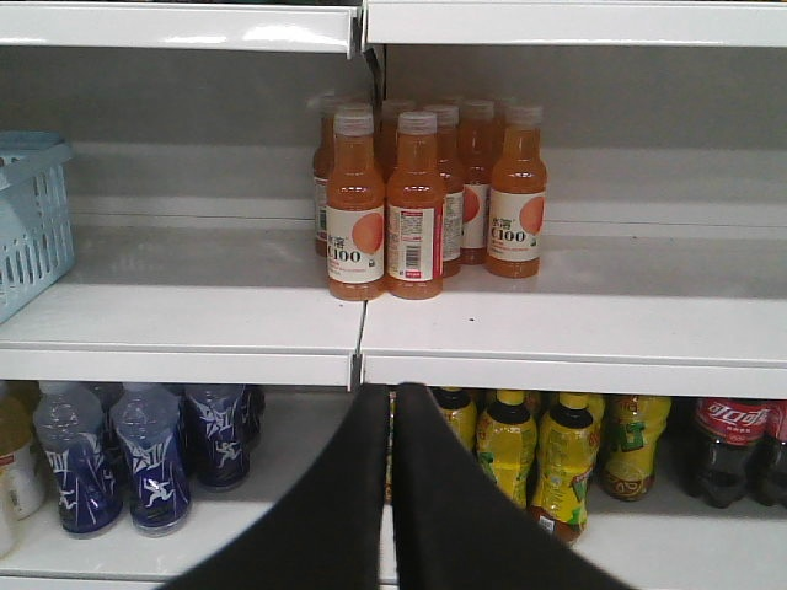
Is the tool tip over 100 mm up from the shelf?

yes

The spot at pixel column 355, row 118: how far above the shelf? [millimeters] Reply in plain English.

Relative to the shelf, the height of the spot at pixel column 355, row 118 is 192 mm.

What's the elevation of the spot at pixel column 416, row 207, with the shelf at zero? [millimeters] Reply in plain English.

Relative to the shelf, the height of the spot at pixel column 416, row 207 is 106 mm.

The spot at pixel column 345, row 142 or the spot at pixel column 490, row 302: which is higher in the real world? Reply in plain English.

The one that's higher is the spot at pixel column 345, row 142.

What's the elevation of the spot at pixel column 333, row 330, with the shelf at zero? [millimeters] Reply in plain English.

Relative to the shelf, the height of the spot at pixel column 333, row 330 is 0 mm.

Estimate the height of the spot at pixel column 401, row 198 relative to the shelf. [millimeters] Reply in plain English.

Relative to the shelf, the height of the spot at pixel column 401, row 198 is 114 mm.

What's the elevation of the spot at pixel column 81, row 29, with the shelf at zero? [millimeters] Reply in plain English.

Measured up from the shelf, the spot at pixel column 81, row 29 is at 277 mm.

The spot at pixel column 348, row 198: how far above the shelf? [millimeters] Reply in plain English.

The spot at pixel column 348, row 198 is 115 mm above the shelf.

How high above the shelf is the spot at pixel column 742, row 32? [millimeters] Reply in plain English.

Measured up from the shelf, the spot at pixel column 742, row 32 is at 281 mm.

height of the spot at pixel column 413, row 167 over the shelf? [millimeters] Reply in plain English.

Relative to the shelf, the height of the spot at pixel column 413, row 167 is 144 mm.

